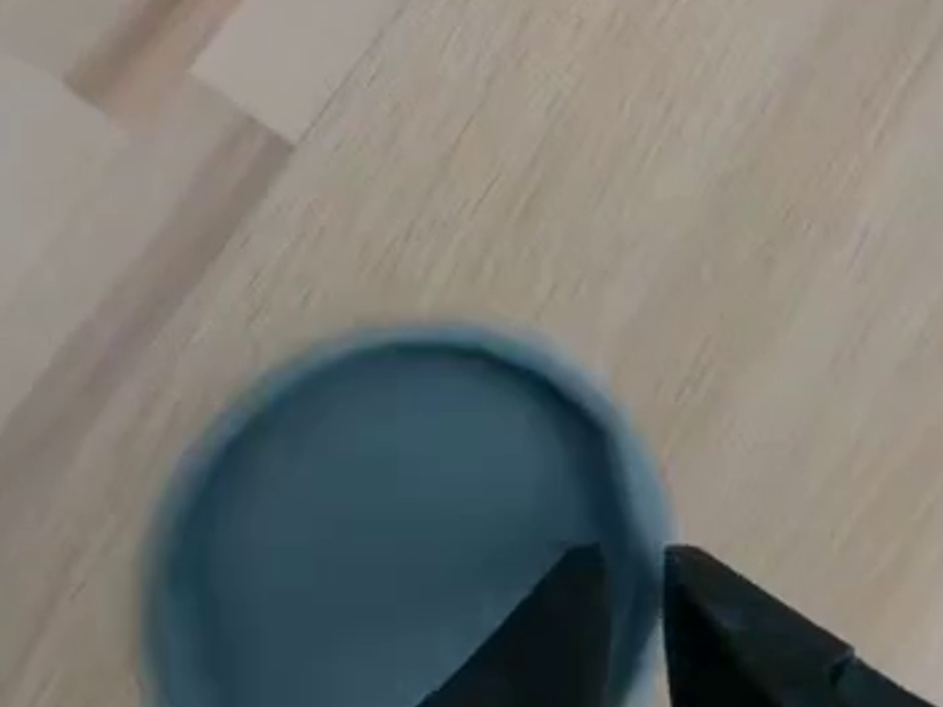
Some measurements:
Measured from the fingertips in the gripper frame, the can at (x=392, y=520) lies 3 cm left, 0 cm up and 2 cm forward.
